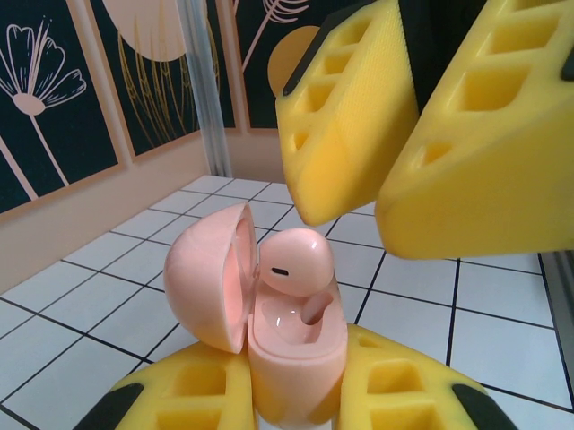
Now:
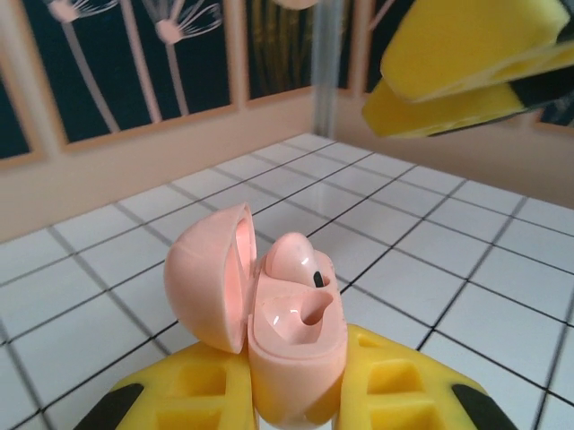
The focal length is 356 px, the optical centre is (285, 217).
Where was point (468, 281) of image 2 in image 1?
[371, 289]
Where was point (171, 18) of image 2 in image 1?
[27, 91]
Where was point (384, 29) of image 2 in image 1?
[254, 68]
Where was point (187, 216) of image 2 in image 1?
[88, 292]
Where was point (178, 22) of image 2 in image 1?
[35, 95]
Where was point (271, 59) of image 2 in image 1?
[151, 112]
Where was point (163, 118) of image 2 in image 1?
[39, 194]
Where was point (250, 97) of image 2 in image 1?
[136, 153]
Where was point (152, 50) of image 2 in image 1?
[11, 127]
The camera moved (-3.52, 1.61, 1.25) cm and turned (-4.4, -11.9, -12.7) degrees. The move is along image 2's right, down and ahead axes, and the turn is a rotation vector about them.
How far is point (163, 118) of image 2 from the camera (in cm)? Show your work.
Match in image 1: (39, 194)
Lens distortion: small
Without the rotation = (39, 194) rotated by (4.4, 11.9, 12.7) degrees = (145, 129)
Disparity in x = 145 - 163 = -18 px
Pixels from centre = 145 - 285 = -140 px
Depth = (focal length · move right - pixels from centre · move ahead) / disparity = (356 · (-3.52) - (-140) · 1.25) / (-18) = (-1253.12 - (-175)) / (-18) = -1078.12 / (-18) = 59.9 cm
